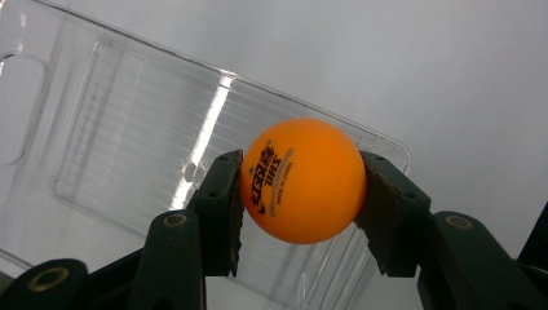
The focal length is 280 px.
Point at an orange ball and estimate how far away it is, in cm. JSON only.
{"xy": [303, 169], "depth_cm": 7.4}
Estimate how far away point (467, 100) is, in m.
0.21
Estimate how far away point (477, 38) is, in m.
0.20
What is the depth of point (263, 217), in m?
0.08
